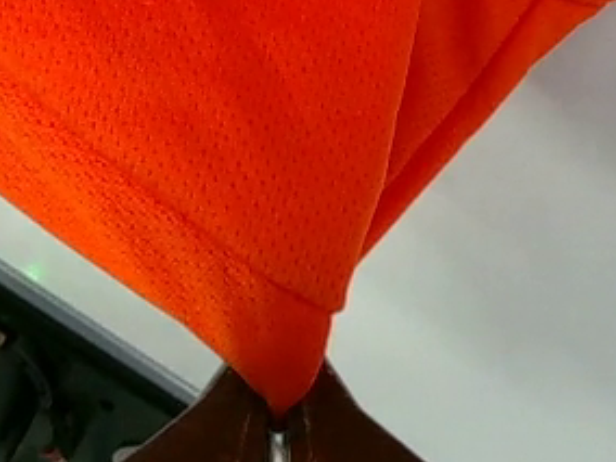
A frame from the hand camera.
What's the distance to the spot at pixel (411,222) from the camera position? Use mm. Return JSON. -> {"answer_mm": 242}
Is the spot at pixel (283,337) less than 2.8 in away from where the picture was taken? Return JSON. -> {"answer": false}
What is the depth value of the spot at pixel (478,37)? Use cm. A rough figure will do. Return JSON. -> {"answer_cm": 18}
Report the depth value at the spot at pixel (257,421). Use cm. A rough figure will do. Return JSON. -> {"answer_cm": 10}
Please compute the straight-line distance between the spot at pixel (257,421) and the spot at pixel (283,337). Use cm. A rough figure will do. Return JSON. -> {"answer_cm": 3}
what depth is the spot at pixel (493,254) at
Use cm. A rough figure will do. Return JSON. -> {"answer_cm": 24}
